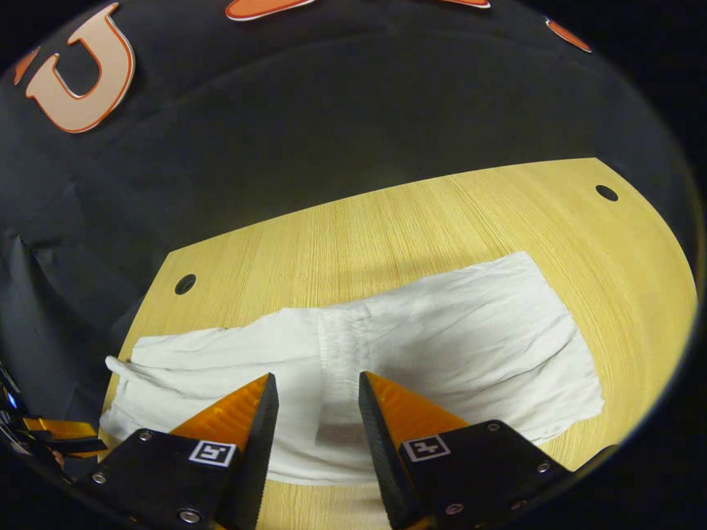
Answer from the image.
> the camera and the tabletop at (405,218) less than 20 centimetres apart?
No
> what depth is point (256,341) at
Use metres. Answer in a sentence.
The distance between the lens and point (256,341) is 0.313 metres.
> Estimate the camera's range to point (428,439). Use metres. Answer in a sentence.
From where the picture was taken, point (428,439) is about 0.068 metres away.
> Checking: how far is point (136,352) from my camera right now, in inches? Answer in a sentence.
From the viewpoint of this photo, point (136,352) is 12.4 inches away.
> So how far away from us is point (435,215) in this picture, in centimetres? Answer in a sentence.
The depth of point (435,215) is 42.1 centimetres.
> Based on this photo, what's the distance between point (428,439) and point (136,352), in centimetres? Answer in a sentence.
The distance separating point (428,439) and point (136,352) is roughly 48.2 centimetres.
